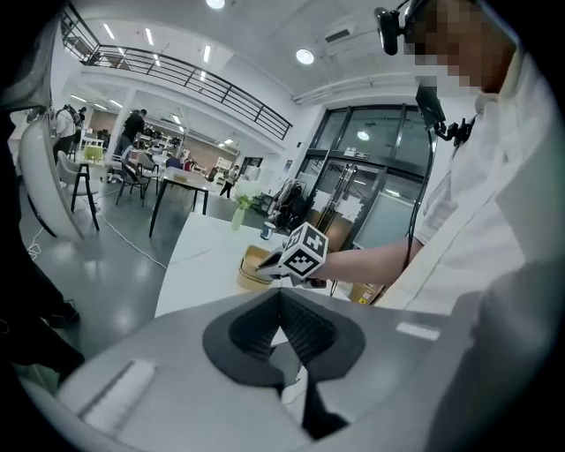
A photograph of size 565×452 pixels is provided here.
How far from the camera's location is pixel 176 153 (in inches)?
123.94

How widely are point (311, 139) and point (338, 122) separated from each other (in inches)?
35.71

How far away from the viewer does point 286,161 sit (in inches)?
147.72

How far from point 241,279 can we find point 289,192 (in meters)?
3.38

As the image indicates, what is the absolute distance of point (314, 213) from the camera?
3.25 m

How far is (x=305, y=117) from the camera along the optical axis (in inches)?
136.83

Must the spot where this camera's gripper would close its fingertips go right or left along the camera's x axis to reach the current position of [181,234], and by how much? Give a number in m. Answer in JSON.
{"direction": "left", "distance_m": 0.398}

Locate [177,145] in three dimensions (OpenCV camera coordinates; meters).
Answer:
(-3.060, -2.358, 3.053)

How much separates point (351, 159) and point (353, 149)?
0.896 feet

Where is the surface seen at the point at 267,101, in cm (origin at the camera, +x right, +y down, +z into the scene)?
(-37.4, -369.0, 314.5)

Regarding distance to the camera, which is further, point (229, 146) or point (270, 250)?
point (229, 146)

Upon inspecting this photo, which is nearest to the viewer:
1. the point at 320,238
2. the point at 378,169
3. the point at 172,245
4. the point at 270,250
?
the point at 320,238

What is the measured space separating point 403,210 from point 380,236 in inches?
23.67

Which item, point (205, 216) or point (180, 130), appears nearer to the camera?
point (205, 216)

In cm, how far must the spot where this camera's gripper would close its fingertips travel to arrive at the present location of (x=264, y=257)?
42.4

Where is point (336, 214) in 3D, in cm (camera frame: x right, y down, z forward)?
(123.7, -20.0, 279.5)

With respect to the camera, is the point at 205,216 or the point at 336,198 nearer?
the point at 205,216

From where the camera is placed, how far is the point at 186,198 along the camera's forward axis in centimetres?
287.3

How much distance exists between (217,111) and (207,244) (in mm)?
4163

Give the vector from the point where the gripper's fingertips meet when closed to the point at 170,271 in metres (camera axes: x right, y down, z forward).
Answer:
(-0.306, 0.076, 0.182)

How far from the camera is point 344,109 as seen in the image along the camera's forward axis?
283.0cm

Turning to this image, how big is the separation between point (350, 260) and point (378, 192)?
2.61 m

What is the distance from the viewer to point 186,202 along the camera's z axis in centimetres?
266.2

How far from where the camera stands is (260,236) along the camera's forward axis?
2.631 ft

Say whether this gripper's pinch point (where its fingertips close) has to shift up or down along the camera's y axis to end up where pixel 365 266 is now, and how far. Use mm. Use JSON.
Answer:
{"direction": "down", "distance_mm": 38}

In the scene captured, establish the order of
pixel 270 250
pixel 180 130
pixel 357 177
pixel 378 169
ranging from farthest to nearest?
pixel 180 130
pixel 357 177
pixel 378 169
pixel 270 250

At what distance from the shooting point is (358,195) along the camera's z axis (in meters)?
2.48
